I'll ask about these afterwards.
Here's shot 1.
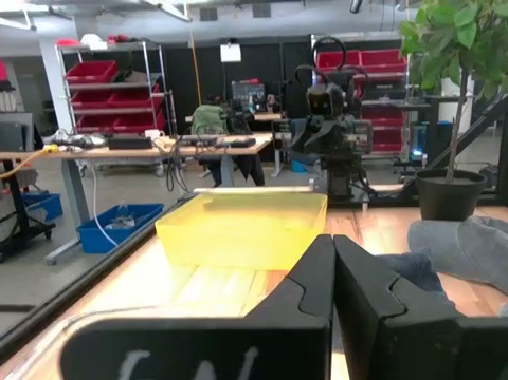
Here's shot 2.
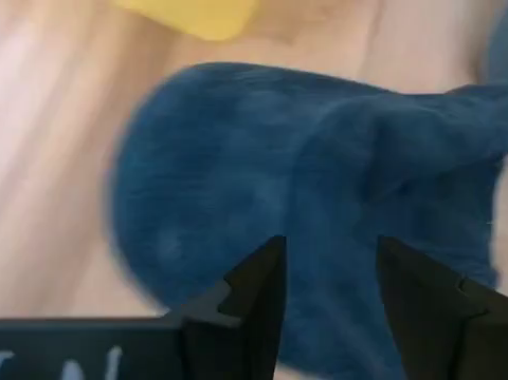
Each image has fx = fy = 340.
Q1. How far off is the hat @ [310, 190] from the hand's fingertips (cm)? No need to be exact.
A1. 5 centimeters away.

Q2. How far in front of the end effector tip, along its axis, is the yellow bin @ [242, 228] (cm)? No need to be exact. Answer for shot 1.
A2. 37 centimeters ahead.

